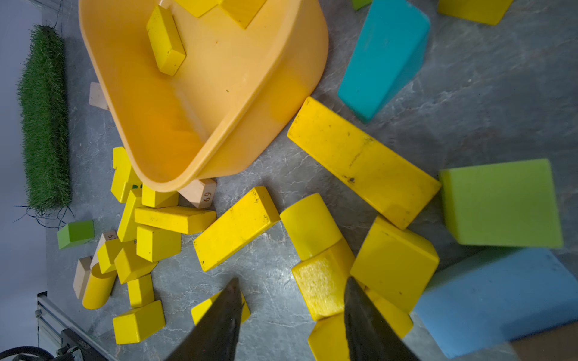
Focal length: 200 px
1. Which direction, right or left in the image, do you nudge the yellow cube at pixel (253,214) to move it farther from the green block at pixel (500,208)?
left
2. From this camera angle, which side of the yellow cube at pixel (253,214) should you search to find the green block at pixel (500,208): left or right?
right
3. Printing this photo line by line beginning at the top, would the yellow cube at pixel (253,214) start printing earlier than the light blue block at pixel (386,62)?
no
4. If a point cloud filter discards everything beyond a cutoff distance, which of the yellow cube at pixel (253,214) or the light blue block at pixel (386,62) could survive while the other is cut?
the light blue block
